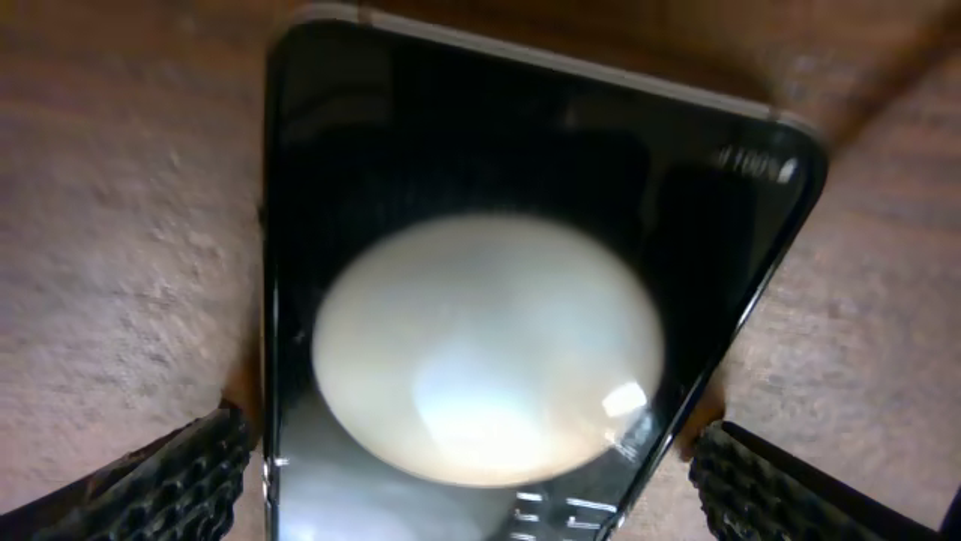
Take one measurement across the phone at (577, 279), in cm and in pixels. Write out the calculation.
Physical span ≈ 8.0 cm
Edges: (264, 270), (764, 285)
Span in the image = √((764 - 264)² + (285 - 270)²) = 500 px
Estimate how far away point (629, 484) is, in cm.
9.9
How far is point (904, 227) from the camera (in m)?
0.079
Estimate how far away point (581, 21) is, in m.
0.062
